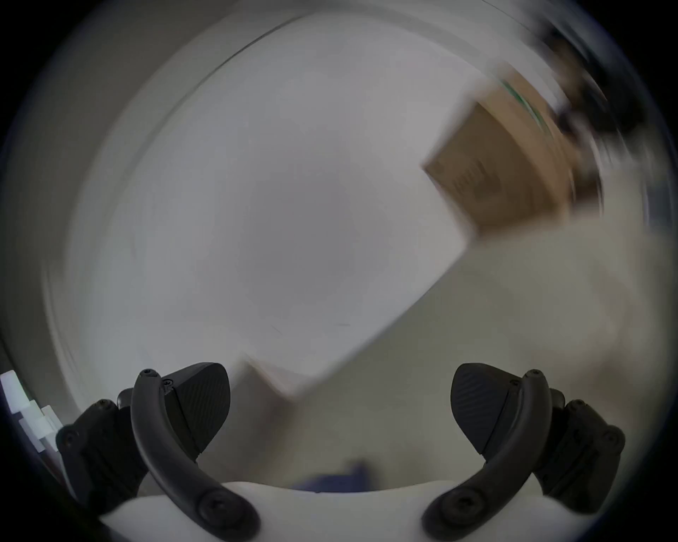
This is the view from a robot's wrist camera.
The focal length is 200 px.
1. camera to the surface at <313, 323> distance pls
That's 1069 millimeters.
2. Is the surface at <344, 272> nearer to the point the photo was taken from than the surface at <348, 421>? (Y/N)
N.
3. When you look at this photo, can you tell me which of the two, the surface at <367, 395> or the surface at <474, 342>, is positioned farther away from the camera that took it?
The surface at <367, 395>, I'd say.
4. Along the viewing direction, how far away is the surface at <234, 327>?
I'd say 1094 millimeters.
5. 400 millimeters — is the surface at <398, 132> closer than that to the camera? (Y/N)
N.
